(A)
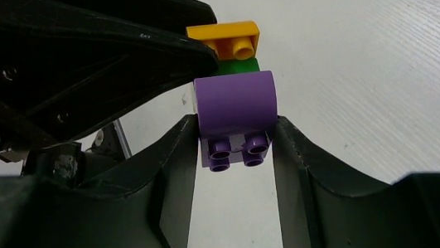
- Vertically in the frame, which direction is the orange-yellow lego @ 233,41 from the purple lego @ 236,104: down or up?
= up
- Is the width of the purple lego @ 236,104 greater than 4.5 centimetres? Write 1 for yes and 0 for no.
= 0
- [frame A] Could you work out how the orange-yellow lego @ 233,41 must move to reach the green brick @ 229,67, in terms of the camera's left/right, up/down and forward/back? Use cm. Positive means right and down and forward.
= [+0, +1, +0]
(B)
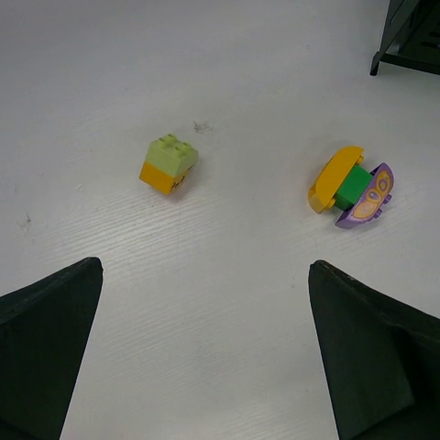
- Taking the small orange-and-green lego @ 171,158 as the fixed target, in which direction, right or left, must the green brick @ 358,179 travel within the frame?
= left
